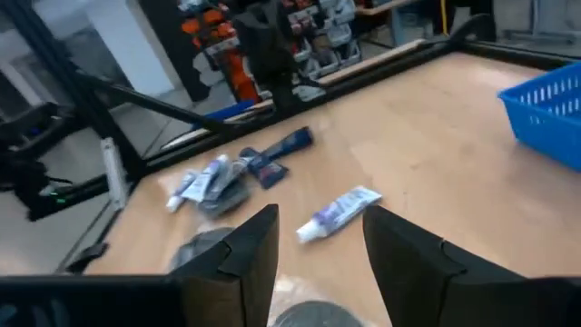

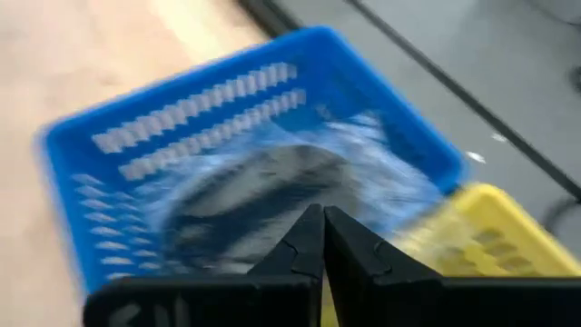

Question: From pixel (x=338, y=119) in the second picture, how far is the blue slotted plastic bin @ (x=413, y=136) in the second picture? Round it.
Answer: 2 inches.

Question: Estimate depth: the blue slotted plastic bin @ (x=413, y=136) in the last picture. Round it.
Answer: 5 inches.

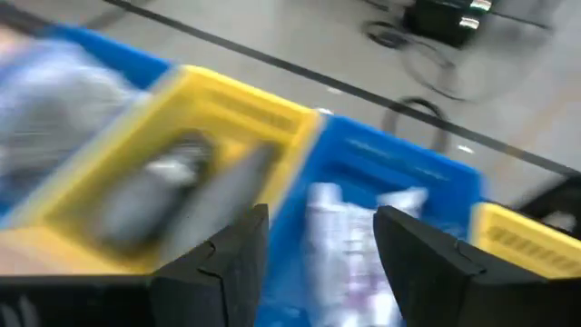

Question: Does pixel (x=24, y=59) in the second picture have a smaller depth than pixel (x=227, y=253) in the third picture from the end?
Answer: No.

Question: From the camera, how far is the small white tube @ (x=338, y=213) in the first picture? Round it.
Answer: 12 inches.

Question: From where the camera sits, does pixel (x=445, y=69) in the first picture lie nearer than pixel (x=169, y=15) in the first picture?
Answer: Yes.

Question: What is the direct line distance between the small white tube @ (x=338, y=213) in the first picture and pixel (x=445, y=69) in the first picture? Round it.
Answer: 16 inches.

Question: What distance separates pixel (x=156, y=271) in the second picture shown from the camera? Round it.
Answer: 5 inches.

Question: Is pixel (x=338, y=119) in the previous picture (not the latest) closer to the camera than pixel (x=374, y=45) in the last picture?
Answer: Yes.

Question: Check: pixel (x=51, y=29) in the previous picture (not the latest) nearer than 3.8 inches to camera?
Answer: No.

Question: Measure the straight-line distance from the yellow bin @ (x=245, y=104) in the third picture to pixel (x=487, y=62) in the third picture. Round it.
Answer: 79 inches.

